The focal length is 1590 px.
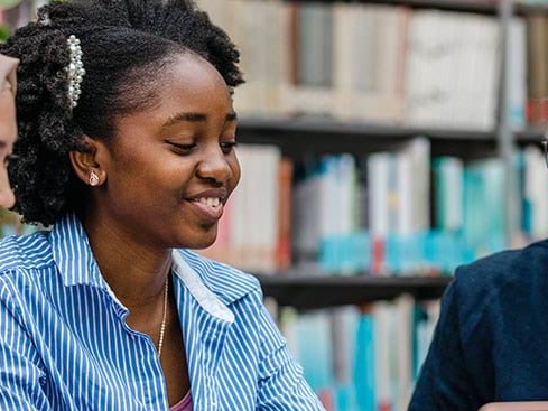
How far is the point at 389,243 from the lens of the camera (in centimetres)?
384

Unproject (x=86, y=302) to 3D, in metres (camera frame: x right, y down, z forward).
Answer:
(-0.20, 0.11, 1.72)

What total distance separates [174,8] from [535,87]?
2.21 metres

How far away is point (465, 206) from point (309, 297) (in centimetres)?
45

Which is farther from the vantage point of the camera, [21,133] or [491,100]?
[491,100]

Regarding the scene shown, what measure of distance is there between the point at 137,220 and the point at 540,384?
587 millimetres

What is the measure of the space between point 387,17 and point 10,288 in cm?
236

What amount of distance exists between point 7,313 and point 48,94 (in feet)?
0.99

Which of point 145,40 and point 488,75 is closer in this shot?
point 145,40

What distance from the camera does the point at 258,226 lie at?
3717 mm

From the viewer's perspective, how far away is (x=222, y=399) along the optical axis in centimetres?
178

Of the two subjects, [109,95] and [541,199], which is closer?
[109,95]

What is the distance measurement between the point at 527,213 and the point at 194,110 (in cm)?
236

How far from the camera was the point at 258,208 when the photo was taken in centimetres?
372

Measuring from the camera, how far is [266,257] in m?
3.71

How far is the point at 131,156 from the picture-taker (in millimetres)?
1758

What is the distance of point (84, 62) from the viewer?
1814 millimetres

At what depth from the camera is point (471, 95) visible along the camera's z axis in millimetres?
3981

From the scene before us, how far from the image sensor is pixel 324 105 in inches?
150

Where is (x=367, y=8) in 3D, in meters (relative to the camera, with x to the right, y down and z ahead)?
(0.23, -0.48, 3.87)

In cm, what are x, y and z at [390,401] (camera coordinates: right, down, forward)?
(28, 47, 383)
